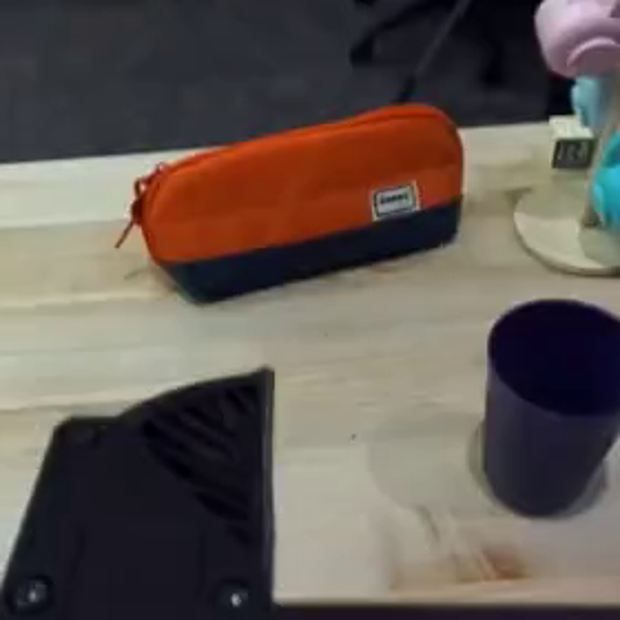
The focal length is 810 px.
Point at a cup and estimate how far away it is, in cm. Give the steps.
Position in the image: (572, 362)
Edge pixels: (492, 492), (598, 308)
Span in the image = √((598 − 492)² + (492 − 308)²) = 212 px
True span ≈ 11.5 cm
Distance = focal length × true span / span in the image = 810 × 11.5 / 212 = 43.9 cm
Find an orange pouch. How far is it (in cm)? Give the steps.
Position in the image: (315, 200)
Edge pixels: (147, 241), (461, 165)
Span in the image = √((461 − 147)² + (241 − 165)²) = 323 px
True span ≈ 22.9 cm
Distance = focal length × true span / span in the image = 810 × 22.9 / 323 = 57.4 cm
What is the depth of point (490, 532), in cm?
43.8
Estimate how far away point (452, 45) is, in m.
2.67
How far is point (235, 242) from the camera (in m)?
0.55
